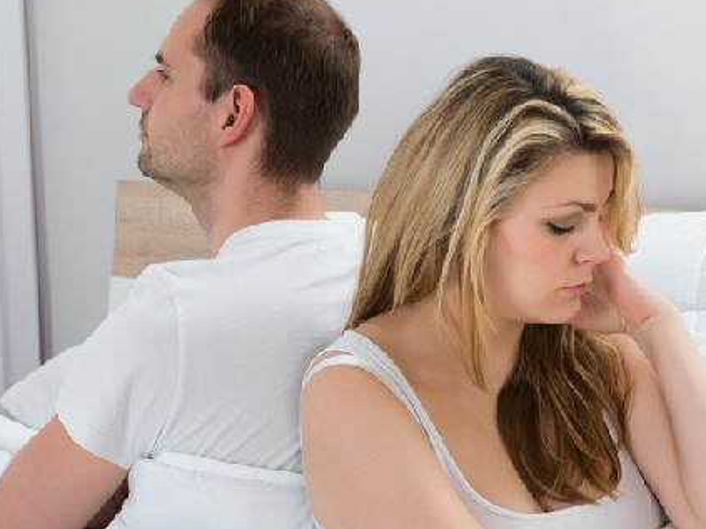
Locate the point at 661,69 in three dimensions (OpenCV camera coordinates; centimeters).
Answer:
(45, -29, 224)

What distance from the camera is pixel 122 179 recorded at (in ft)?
9.24

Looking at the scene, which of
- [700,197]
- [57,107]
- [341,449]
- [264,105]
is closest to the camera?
[341,449]

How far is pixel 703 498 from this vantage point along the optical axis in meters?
1.38

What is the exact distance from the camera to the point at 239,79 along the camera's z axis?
157 cm

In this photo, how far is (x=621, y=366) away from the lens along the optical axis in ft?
4.78

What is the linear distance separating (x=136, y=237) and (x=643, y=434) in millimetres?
1413

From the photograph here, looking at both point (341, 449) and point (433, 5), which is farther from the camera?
point (433, 5)

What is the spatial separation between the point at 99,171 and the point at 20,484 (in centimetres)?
147

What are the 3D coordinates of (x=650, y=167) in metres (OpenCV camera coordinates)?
(0.44, -0.14, 2.28)

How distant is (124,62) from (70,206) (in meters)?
0.32

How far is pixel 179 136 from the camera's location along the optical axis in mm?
1615

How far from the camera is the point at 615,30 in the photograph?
2.27 metres

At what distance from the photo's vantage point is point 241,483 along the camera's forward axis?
143 cm

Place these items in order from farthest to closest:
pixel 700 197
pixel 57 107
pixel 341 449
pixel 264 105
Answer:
pixel 57 107, pixel 700 197, pixel 264 105, pixel 341 449

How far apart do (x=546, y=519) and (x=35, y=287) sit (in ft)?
6.04

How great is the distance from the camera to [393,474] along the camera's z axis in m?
1.24

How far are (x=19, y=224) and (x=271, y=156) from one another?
58.2 inches

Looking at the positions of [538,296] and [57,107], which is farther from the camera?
[57,107]

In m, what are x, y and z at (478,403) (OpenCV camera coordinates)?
(0.12, 0.13, 1.40)

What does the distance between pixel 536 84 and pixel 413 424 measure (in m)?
0.31

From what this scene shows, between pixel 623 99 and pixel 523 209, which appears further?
pixel 623 99

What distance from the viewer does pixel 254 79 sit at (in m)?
1.57
